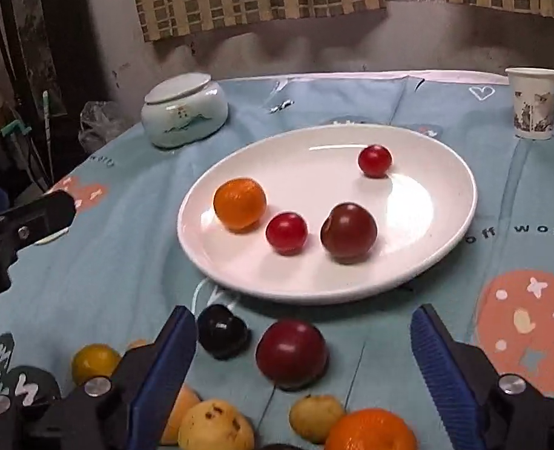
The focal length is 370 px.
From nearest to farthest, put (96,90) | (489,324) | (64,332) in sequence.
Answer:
(489,324) → (64,332) → (96,90)

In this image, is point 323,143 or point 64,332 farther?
point 323,143

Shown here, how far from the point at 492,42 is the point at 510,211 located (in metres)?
0.86

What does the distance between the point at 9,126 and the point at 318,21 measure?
150.9cm

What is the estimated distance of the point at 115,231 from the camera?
0.38 m

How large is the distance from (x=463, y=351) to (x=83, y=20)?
1.79 meters

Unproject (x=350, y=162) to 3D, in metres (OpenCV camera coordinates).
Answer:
(0.077, -0.066, 0.380)

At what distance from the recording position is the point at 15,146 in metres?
2.02

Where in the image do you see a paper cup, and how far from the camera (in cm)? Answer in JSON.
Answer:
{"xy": [533, 102], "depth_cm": 33.7}

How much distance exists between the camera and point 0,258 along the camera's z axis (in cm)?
10.3

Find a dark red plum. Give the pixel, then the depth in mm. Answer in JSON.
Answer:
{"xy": [349, 232], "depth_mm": 251}

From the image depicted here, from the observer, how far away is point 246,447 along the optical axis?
0.16 m

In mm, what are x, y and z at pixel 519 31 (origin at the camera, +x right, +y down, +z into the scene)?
(673, -546, 778)

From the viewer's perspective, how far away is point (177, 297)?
0.925ft

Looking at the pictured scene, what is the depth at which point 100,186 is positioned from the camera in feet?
1.56

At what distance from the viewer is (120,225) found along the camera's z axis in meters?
0.39

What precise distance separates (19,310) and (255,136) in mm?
361

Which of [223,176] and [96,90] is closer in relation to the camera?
[223,176]

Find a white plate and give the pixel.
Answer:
(438, 244)

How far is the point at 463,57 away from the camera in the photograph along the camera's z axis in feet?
2.98

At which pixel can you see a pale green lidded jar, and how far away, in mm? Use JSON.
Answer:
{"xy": [185, 111], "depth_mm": 497}
